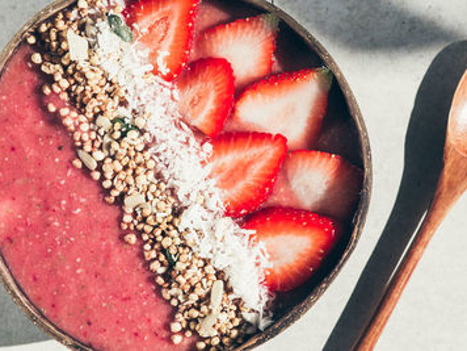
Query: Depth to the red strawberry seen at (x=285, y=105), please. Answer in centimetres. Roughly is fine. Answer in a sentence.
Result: The camera is 25 cm from the red strawberry seen at (x=285, y=105).
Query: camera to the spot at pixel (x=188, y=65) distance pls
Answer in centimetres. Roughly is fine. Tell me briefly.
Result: 26 cm.
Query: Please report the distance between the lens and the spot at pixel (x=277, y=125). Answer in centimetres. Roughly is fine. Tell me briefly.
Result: 26 cm, roughly.
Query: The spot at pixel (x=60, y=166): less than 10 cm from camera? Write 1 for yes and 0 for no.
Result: 0
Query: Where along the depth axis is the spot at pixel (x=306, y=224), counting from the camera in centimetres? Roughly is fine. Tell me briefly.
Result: About 25 cm.
